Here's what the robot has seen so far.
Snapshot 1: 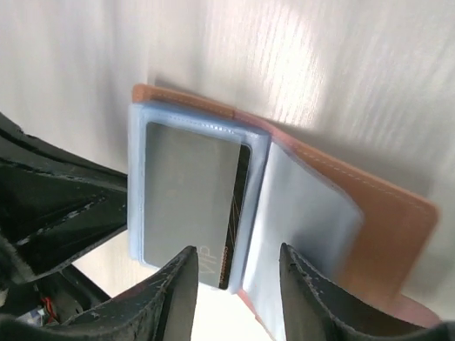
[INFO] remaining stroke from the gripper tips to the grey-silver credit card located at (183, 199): 4 cm
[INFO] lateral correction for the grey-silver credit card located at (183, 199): left 3 cm
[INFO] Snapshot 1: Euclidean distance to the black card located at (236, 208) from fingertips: 3 cm
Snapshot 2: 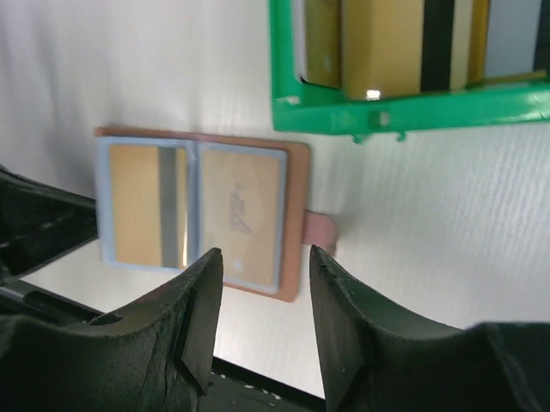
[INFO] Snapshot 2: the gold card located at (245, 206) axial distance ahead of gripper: 6 cm
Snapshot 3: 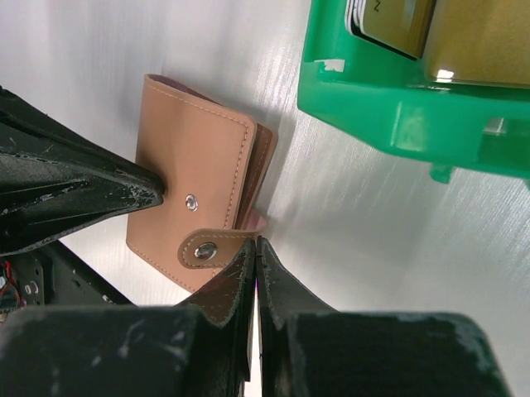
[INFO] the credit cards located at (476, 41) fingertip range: 11 cm
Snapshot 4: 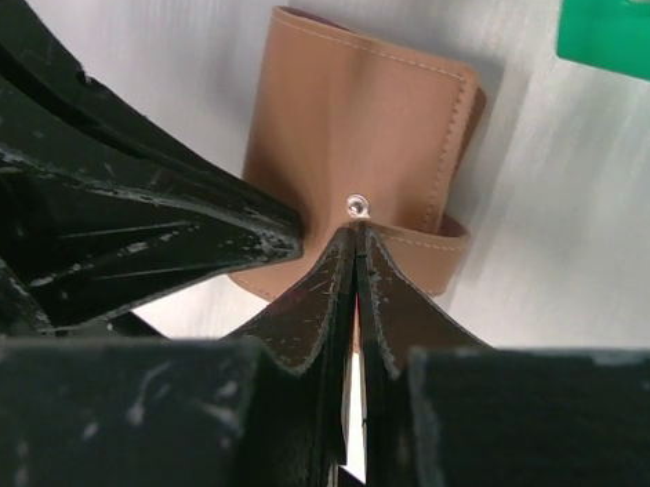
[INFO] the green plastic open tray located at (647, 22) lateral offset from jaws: right 5 cm
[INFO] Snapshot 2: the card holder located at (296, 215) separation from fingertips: 6 cm
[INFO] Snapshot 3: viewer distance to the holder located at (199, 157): 16 cm
